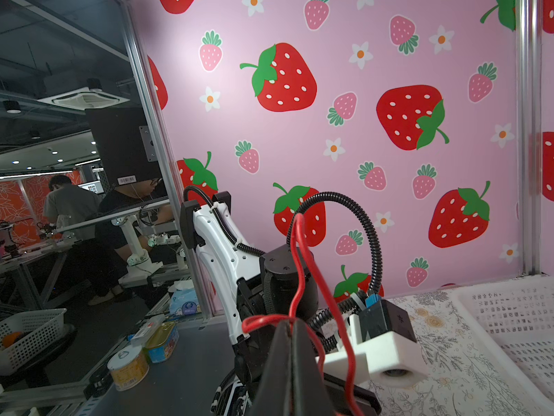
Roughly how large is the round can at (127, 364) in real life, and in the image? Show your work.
Actual size ≈ 8.8 cm
Edges: (121, 350), (136, 384)
Apparent size = √((136 - 121)² + (384 - 350)²) = 37 px
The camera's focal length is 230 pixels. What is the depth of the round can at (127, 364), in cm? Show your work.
Distance = focal length · actual size / apparent size = 230 · 8.8 / 37 = 54.7 cm
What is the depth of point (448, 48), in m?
0.620
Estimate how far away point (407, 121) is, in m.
0.660
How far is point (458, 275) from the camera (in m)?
0.736
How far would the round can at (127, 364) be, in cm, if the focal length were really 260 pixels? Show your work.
Distance = focal length · actual size / apparent size = 260 · 8.8 / 37 = 61.8 cm
